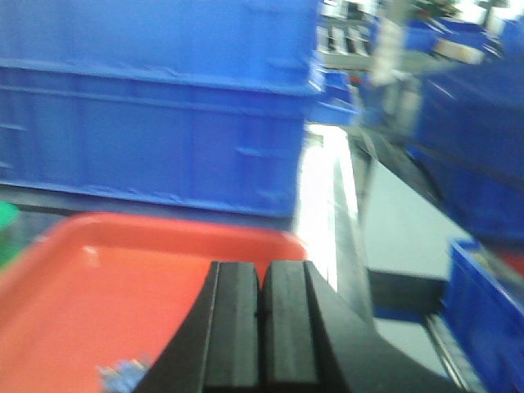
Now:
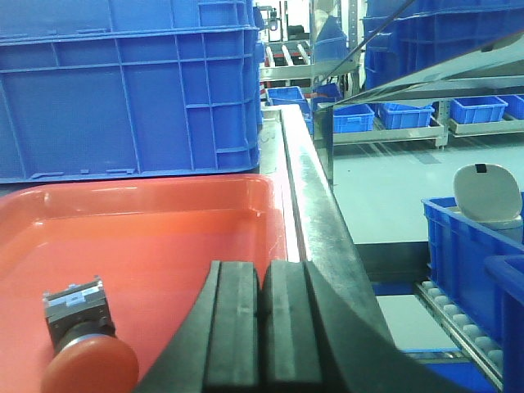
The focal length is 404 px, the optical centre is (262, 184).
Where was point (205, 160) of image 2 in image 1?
[245, 199]
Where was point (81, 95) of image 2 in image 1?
[143, 125]
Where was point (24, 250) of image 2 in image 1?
[81, 282]
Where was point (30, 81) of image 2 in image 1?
[99, 106]
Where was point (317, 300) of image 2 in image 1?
on the gripper
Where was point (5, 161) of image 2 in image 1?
[66, 170]
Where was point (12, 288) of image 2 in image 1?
[71, 328]
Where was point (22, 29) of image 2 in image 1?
[97, 59]
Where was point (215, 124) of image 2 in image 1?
[262, 170]
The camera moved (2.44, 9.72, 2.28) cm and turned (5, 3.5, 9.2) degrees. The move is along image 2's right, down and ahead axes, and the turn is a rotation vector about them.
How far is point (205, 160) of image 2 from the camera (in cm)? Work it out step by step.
In image 1: (245, 199)
Lens distortion: small
Corrected for the turn = (245, 199) rotated by (-5, -3.5, -9.2) degrees = (226, 239)
Shift in y = 239 - 160 = 79 px
Pixels from centre = 239 - 184 = 55 px
Depth = (focal length · move down - pixels from centre · move ahead) / shift = (404 · 9.72 - 55 · 2.28) / 79 = (3926.88 - 125.4) / 79 = 3801.48 / 79 = 48.1 cm
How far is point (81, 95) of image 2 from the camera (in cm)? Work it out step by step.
In image 1: (143, 125)
Lens distortion: small
Corrected for the turn = (143, 125) rotated by (-5, -3.5, -9.2) degrees = (111, 182)
Shift in y = 182 - 95 = 87 px
Pixels from centre = 182 - 184 = -2 px
Depth = (focal length · move down - pixels from centre · move ahead) / shift = (404 · 9.72 - (-2) · 2.28) / 87 = (3926.88 - (-4.56)) / 87 = 3931.44 / 87 = 45.2 cm
